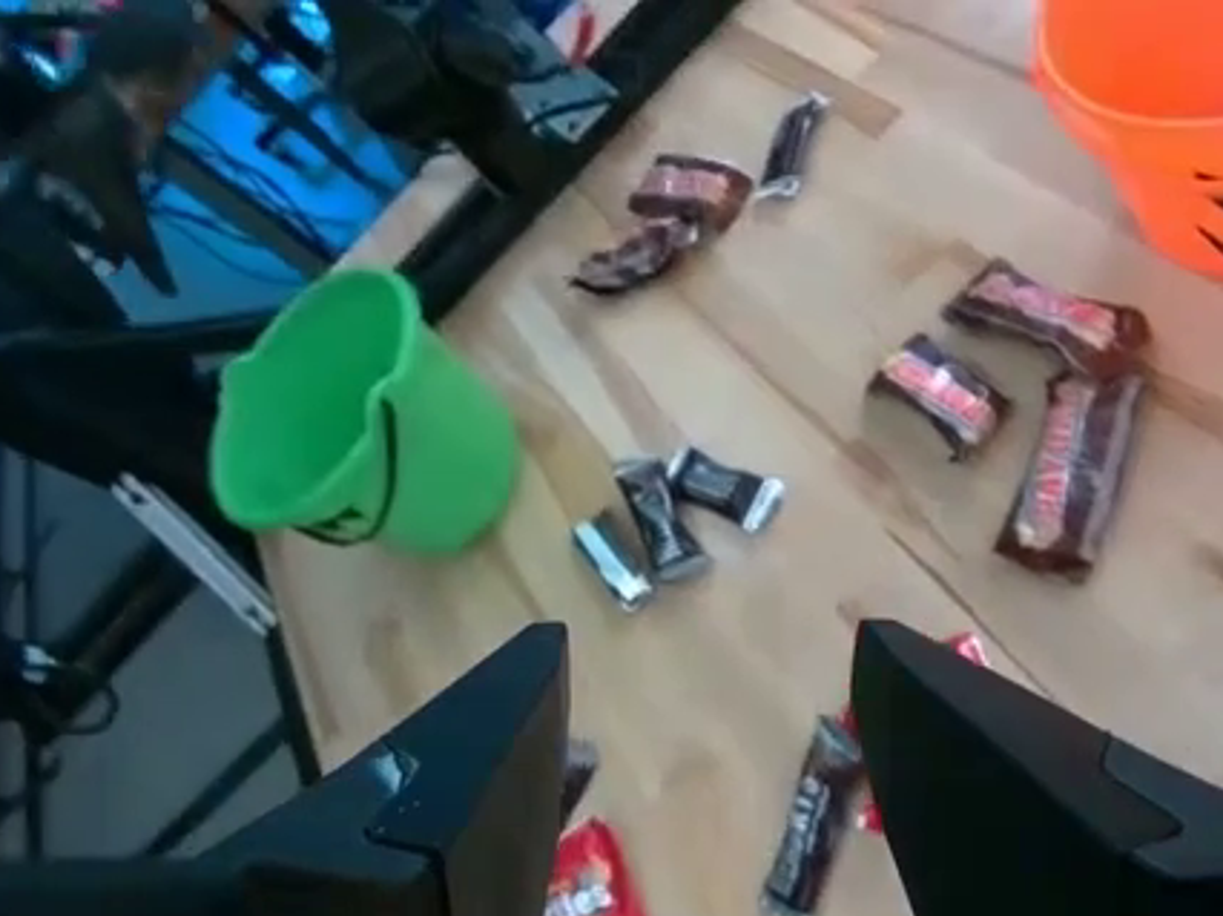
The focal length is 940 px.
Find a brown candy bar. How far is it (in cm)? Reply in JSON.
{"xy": [1089, 328], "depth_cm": 40.3}
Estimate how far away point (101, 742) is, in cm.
239.0
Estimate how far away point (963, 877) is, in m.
0.082
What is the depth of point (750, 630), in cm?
46.6
